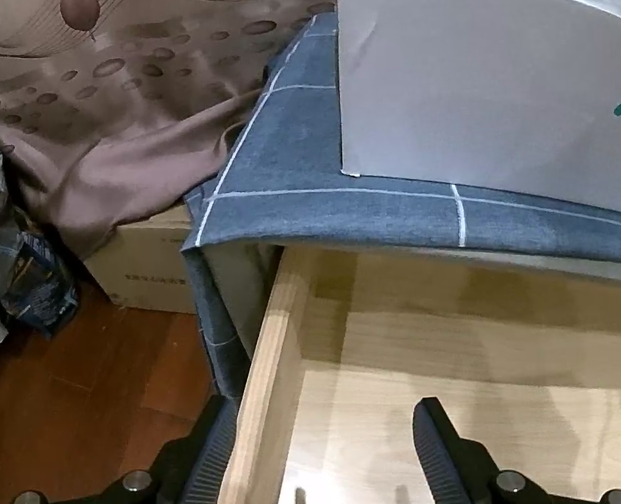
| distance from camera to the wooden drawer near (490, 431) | 23.9 cm. |
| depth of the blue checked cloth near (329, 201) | 19.1 cm. |
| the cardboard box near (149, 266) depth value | 58.4 cm. |
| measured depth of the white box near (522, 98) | 15.2 cm. |
